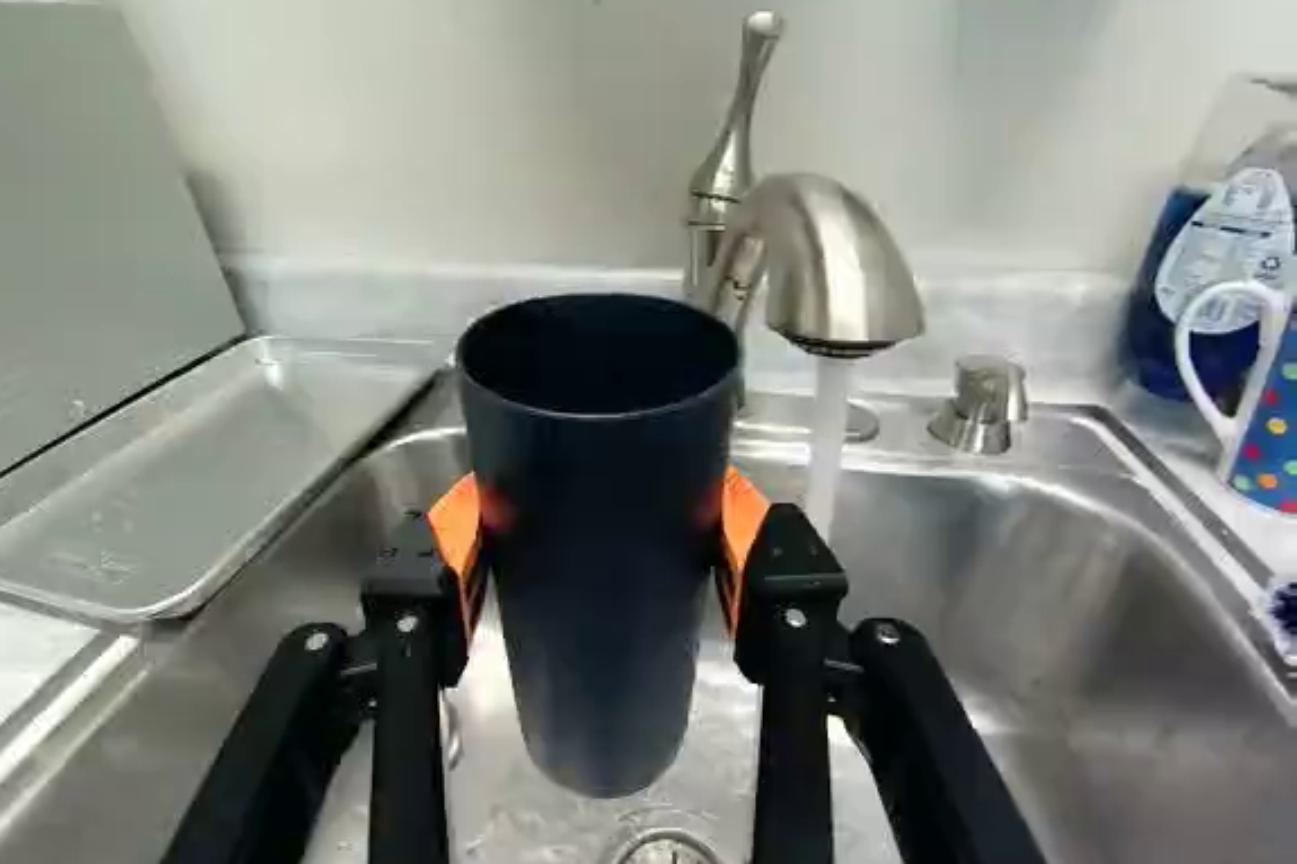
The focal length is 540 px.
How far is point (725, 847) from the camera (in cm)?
37.1
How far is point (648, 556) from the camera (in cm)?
12.8
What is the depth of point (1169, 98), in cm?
36.8
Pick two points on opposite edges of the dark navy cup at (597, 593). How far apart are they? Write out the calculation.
Physical size ~ 16.4 cm
Opposite edges: (597, 296), (597, 795)
Size in pixels = 795 - 296 = 499 px
